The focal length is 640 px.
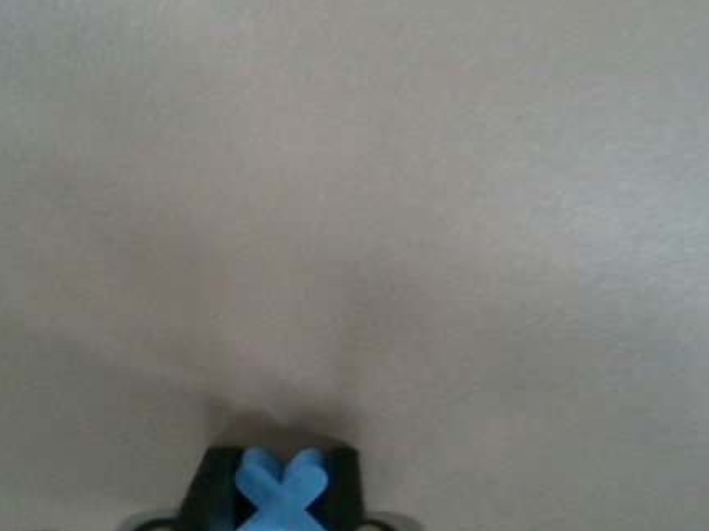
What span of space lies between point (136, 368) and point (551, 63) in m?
0.12

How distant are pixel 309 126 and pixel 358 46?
0.02 m

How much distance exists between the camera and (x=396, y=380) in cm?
15.2

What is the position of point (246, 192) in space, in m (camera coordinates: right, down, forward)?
(-0.024, -0.016, 0.141)

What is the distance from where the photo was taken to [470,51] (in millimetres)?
139

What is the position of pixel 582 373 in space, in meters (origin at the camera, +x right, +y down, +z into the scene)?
(0.054, 0.026, 0.155)

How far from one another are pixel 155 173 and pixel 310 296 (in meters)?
0.04

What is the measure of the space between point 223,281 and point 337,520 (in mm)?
57

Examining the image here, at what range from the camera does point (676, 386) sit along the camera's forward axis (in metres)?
0.16

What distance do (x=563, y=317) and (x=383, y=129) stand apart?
6.1 cm

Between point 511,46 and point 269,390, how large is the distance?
9.4 cm

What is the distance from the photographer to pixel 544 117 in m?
0.14

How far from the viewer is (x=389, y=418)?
0.15 m

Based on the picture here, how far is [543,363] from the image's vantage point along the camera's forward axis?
0.504 ft

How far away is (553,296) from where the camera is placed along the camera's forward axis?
15.1cm

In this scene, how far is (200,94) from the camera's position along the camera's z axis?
5.38 inches

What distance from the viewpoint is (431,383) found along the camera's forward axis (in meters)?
0.15

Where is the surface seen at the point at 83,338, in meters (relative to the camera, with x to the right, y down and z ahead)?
(-0.063, 0.017, 0.145)
